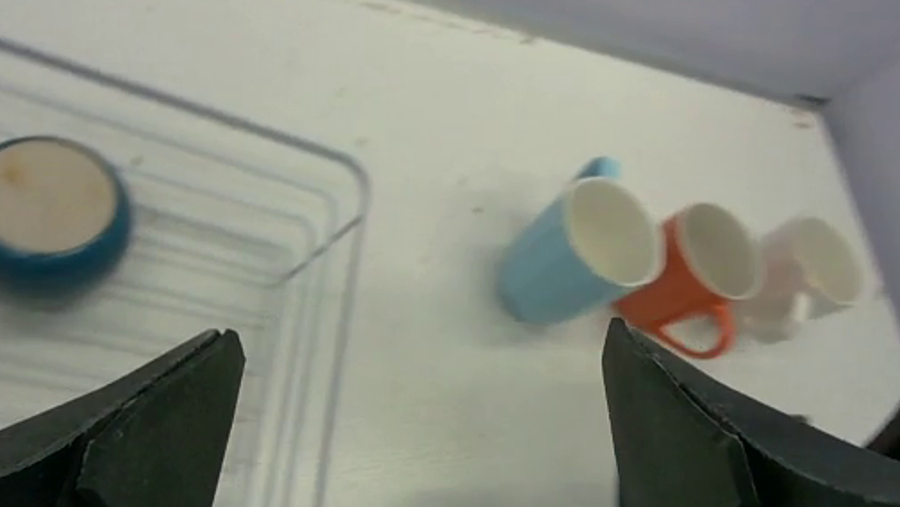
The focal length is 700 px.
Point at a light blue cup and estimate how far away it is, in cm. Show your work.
Pixel: (552, 270)
Opposite edges: (500, 299), (642, 207)
Apparent size = sqrt((642 - 500)**2 + (299 - 207)**2) = 169 px
Actual size ~ 12.4 cm
Distance from the camera = focal length * actual size / apparent size = 700 * 12.4 / 169 = 51.4 cm
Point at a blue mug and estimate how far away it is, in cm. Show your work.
Pixel: (40, 209)
Opposite edges: (3, 141), (39, 294)
Apparent size = sqrt((39 - 3)**2 + (294 - 141)**2) = 157 px
Actual size ~ 7.8 cm
Distance from the camera = focal length * actual size / apparent size = 700 * 7.8 / 157 = 34.8 cm
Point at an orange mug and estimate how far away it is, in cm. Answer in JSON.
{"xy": [699, 281], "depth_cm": 50.7}
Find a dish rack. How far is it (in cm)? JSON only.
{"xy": [250, 209], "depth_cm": 47.6}
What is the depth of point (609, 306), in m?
0.587
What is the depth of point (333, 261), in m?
0.488
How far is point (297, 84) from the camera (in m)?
0.536
